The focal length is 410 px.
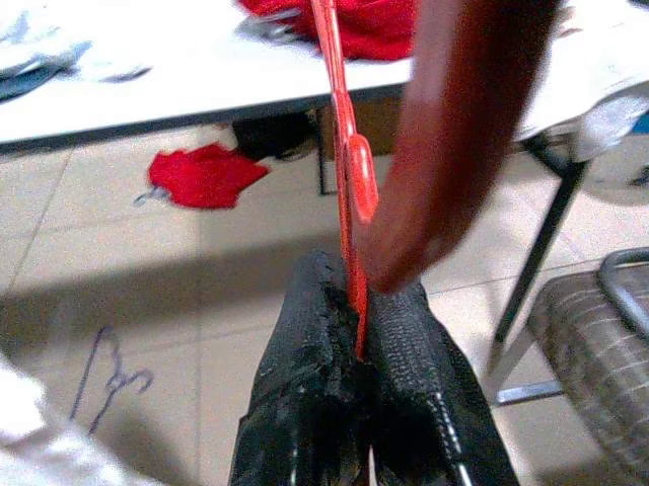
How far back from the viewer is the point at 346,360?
61mm

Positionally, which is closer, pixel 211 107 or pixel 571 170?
pixel 211 107

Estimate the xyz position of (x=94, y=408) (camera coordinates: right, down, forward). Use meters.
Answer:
(-0.515, 0.382, 0.915)

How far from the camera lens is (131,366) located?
98.6cm

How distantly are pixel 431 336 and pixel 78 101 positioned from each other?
1.542 feet

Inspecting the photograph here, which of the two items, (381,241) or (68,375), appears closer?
(381,241)

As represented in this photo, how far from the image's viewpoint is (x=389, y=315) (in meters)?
0.066

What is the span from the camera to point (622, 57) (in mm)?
468

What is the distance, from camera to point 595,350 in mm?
534

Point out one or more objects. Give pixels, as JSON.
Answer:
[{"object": "wire hanger", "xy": [117, 386]}, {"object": "red hanger", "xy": [347, 152]}, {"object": "red cloth", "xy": [204, 172]}]

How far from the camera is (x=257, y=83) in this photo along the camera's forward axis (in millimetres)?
443

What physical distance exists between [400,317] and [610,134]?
581 millimetres

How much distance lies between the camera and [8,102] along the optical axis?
0.416m

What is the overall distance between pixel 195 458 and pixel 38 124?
0.714 m

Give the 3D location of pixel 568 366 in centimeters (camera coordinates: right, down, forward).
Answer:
(33.7, 17.7, 56.6)

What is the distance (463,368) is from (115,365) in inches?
43.58

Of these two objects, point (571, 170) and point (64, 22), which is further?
point (571, 170)

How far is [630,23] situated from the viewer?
20.56 inches
